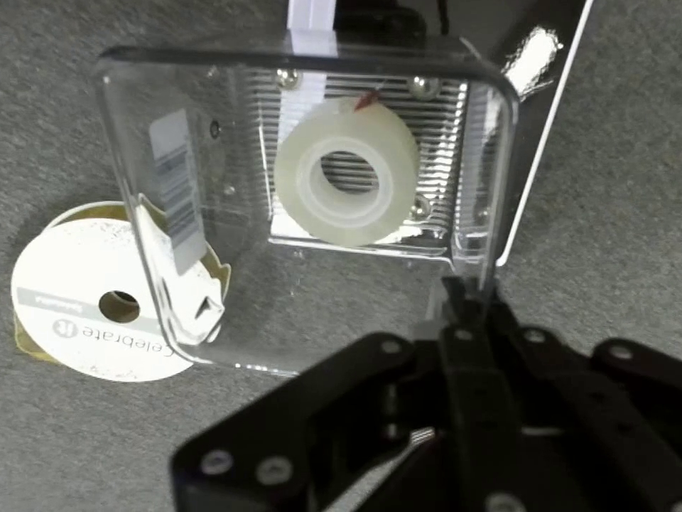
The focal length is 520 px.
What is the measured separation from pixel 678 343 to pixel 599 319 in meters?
0.064

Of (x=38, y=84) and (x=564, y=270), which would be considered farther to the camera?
(x=564, y=270)

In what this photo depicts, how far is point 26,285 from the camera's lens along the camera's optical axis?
0.269m

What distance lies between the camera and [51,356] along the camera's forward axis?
291mm

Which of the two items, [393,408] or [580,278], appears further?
[580,278]

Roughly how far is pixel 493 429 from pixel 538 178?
8.23 inches

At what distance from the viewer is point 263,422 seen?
0.310 ft

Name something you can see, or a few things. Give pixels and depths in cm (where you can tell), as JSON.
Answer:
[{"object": "clear tray", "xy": [223, 58]}, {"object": "flat white roll", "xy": [84, 264], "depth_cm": 26.4}, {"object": "translucent tape roll", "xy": [402, 171]}]

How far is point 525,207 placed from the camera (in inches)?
10.81

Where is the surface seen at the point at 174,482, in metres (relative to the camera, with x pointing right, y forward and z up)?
(-0.025, 0.081, -0.034)

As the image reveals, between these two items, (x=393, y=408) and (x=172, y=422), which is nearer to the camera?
(x=393, y=408)

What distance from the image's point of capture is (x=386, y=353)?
4.55 inches

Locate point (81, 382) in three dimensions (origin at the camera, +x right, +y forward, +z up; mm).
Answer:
(-152, 318, -74)

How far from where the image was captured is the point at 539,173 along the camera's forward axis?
26.5 cm

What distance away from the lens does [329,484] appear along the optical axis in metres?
0.101

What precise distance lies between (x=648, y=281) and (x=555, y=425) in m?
0.250

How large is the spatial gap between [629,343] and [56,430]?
338mm

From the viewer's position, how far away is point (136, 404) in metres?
0.329
